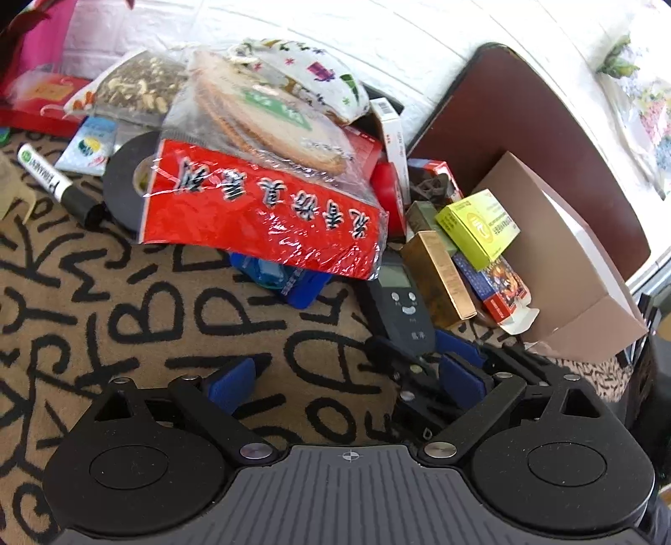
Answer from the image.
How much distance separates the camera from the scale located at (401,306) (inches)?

Around 8.6 inches.

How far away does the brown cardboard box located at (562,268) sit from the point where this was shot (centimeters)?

Around 28.2 centimeters.

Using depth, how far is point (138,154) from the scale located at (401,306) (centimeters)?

Around 21.0 centimeters.

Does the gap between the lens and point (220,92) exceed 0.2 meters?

No.

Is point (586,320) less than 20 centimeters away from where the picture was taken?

No.

